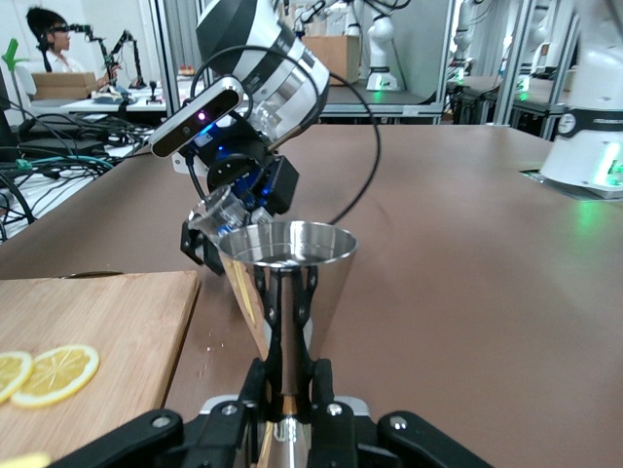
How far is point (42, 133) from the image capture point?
1.001m

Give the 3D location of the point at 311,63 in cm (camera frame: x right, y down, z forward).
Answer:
(-0.3, -19.2, 41.4)

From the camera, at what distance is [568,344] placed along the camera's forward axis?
1.157 ft

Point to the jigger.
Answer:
(287, 260)

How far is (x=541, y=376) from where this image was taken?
1.040 ft

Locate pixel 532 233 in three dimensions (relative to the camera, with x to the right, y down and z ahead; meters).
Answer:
(0.332, -0.007, 0.570)

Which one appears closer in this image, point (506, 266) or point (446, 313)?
point (446, 313)

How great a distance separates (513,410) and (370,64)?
2.653 meters

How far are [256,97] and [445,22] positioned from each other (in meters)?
1.937

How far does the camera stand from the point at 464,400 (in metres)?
0.295

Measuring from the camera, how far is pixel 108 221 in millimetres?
601

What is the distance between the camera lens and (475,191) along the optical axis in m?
0.740

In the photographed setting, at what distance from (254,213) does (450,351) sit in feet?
0.747

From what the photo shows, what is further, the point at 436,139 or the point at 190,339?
the point at 436,139

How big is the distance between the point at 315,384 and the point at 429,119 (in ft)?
7.101

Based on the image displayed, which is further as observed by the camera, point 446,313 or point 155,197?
point 155,197

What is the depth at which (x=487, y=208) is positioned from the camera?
2.165ft

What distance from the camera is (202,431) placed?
107 mm

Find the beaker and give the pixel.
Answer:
[225,209]
